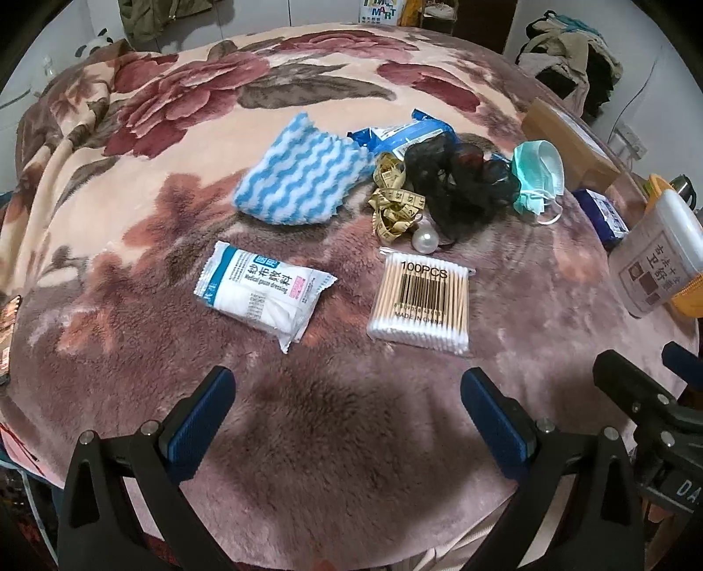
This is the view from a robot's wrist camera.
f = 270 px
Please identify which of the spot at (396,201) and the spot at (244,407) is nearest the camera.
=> the spot at (244,407)
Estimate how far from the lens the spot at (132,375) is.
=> 158 mm
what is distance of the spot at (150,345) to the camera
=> 176 mm
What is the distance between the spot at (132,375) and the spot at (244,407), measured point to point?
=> 104 mm
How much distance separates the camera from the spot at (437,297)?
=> 191 mm
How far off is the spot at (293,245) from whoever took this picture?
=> 220 mm
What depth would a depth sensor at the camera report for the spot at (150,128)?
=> 382 mm
